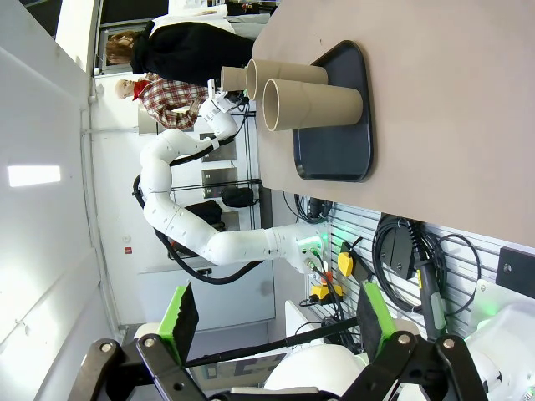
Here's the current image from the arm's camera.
How far is the tray at (329, 154) to the cup at (294, 104), in metres?
0.214 metres
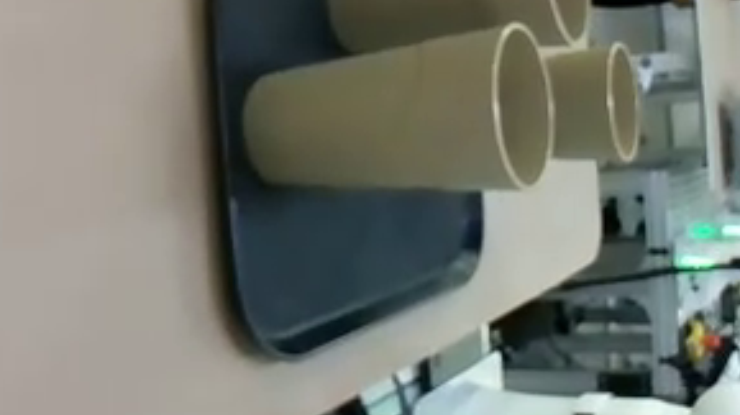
How far is the tan paper cup at (454, 111) to the black tray at (323, 265), in metres?
0.184 metres
